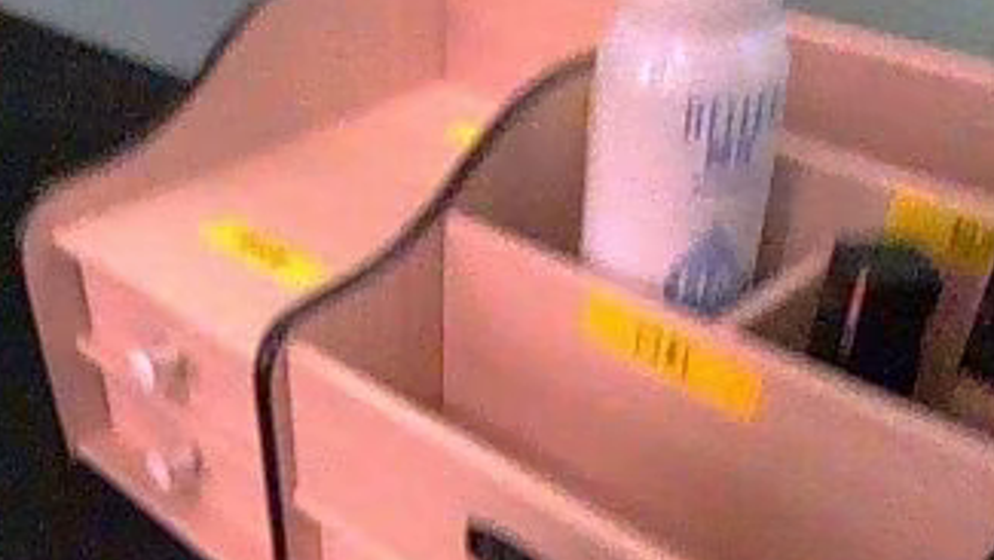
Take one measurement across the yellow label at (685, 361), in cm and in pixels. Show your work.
Real size ~ 4.8 cm
Opposite edges: (586, 312), (759, 398)
Apparent size = sqrt((759 - 586)**2 + (398 - 312)**2) = 193 px
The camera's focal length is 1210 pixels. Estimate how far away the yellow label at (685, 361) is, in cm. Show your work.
Depth = focal length * real size / apparent size = 1210 * 4.8 / 193 = 30.1 cm
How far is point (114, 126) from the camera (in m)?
0.651
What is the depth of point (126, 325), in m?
0.370
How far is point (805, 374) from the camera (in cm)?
26.0
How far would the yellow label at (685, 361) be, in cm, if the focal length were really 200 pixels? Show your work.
Depth = focal length * real size / apparent size = 200 * 4.8 / 193 = 5.0 cm
